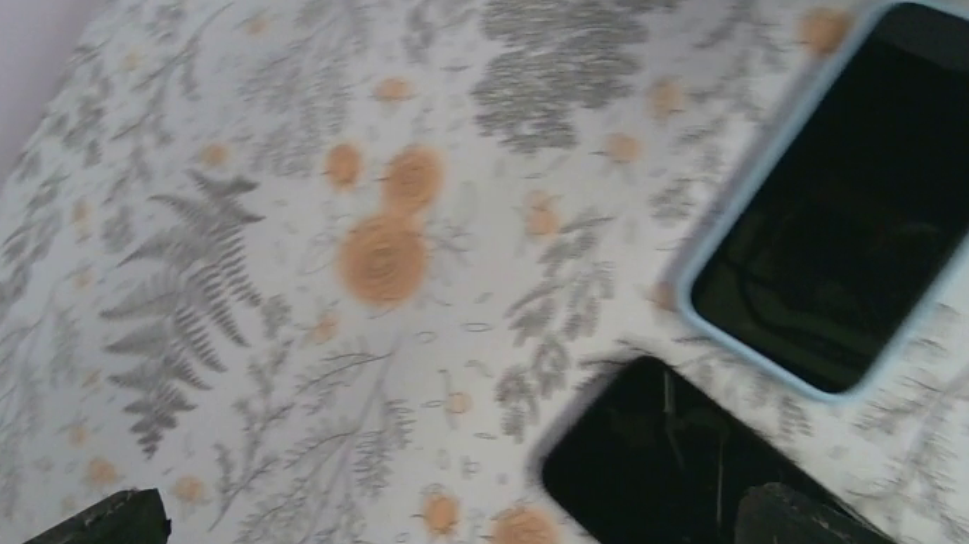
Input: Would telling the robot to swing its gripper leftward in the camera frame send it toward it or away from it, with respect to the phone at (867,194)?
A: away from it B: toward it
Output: A
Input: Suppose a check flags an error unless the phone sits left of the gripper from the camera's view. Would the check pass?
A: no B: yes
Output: A
